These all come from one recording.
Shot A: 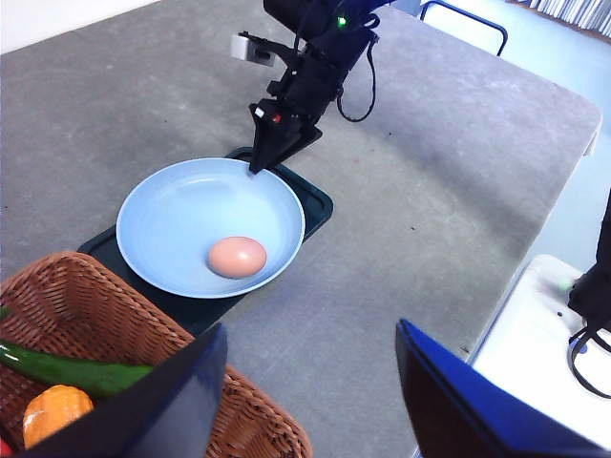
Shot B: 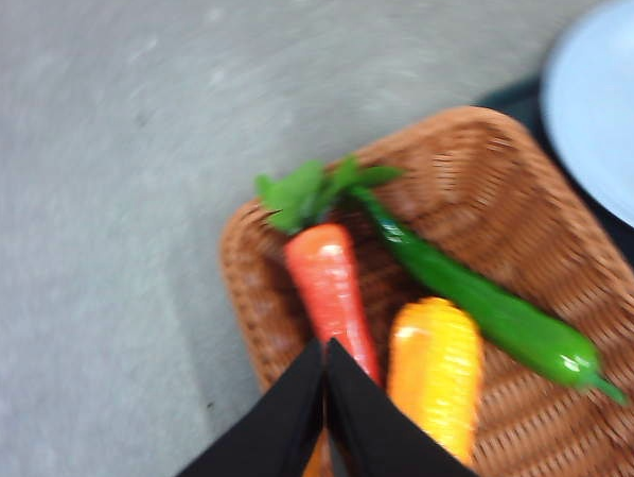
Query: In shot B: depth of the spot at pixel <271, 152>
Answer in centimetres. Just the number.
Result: 39.3
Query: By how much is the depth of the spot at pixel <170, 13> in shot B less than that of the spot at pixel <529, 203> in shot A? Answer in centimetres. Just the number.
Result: 14.5
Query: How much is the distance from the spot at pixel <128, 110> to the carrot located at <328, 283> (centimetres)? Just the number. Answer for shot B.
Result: 28.2
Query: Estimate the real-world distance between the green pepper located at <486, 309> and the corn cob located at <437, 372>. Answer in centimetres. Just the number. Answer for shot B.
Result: 5.1
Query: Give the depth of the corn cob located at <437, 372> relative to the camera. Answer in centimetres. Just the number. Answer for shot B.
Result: 24.9
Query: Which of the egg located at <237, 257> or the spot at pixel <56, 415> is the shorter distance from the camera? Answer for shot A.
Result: spot at pixel <56, 415>
